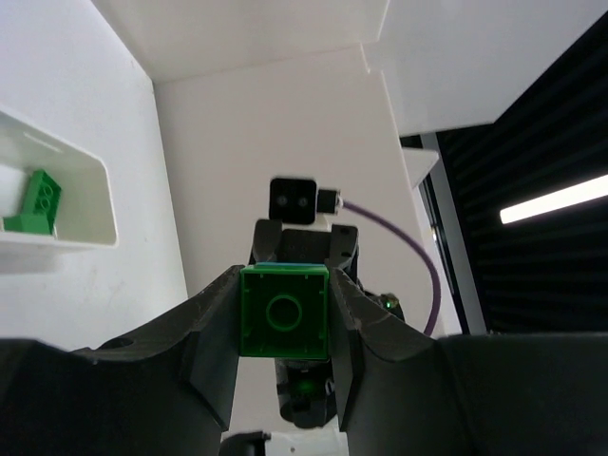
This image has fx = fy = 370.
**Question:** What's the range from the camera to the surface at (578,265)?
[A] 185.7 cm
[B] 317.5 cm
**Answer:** B

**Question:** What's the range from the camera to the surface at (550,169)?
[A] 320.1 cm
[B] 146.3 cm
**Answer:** A

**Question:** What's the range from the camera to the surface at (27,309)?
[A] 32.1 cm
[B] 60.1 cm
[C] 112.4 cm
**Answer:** A

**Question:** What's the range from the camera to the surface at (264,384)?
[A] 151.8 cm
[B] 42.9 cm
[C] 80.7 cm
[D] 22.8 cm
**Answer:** C

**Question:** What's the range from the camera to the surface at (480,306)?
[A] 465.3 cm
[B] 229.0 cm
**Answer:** A

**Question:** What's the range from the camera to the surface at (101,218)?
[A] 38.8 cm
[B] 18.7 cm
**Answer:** A

